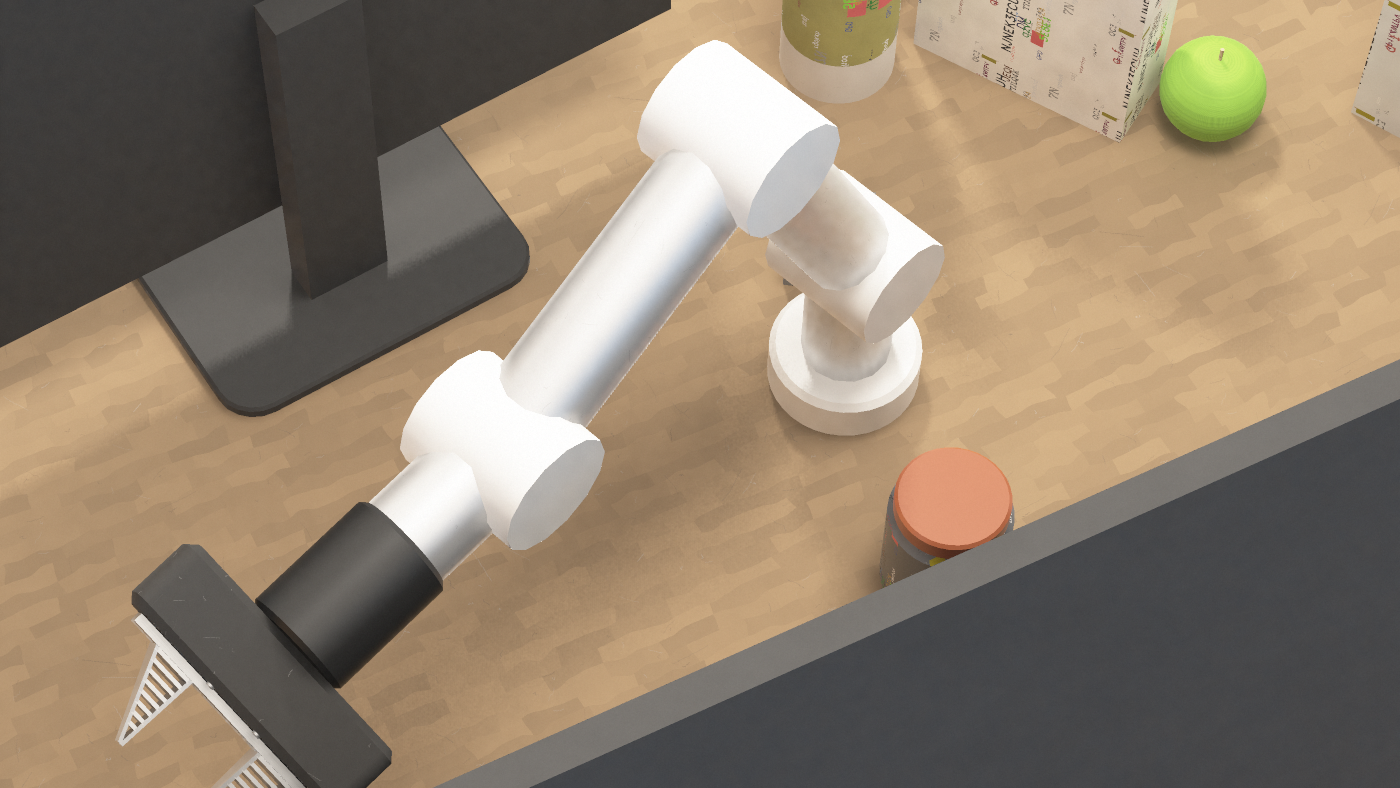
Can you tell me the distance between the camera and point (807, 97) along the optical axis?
229.1cm

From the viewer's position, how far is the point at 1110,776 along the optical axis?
201.4cm

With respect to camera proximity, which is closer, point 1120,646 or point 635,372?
point 1120,646

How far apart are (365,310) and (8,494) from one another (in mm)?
246

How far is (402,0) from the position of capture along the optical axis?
205.1 cm

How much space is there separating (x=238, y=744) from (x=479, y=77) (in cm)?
43.7

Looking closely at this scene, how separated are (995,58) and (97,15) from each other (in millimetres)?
642

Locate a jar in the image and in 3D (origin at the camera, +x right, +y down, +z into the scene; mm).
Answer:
(943, 511), at (140, 68, 2019)

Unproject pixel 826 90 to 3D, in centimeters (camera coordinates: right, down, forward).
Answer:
(8.2, -19.7, 227.8)

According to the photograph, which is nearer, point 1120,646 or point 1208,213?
point 1120,646

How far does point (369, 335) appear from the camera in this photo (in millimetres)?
2176

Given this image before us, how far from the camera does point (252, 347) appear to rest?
85.43 inches

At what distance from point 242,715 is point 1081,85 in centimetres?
77.0

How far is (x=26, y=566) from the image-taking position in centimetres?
209.7

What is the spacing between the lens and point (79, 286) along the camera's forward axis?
2.082 meters

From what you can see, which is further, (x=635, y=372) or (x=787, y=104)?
(x=635, y=372)

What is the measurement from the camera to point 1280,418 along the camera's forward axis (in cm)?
176.0

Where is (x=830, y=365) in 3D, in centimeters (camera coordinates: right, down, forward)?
(7.9, -1.7, 212.5)
